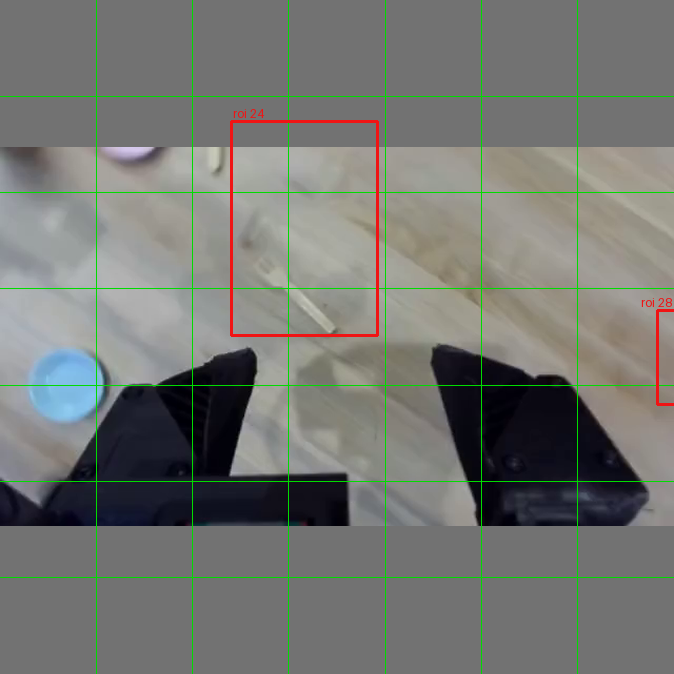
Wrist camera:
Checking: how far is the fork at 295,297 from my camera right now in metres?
0.423
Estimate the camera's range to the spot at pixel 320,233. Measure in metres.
0.427
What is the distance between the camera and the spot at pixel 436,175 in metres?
0.430
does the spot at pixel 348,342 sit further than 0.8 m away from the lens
no
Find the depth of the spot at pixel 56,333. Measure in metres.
0.423
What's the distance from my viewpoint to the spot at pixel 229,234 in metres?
0.427
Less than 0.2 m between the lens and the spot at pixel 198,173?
no
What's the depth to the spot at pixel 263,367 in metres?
0.421
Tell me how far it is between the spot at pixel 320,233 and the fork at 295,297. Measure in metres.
0.076
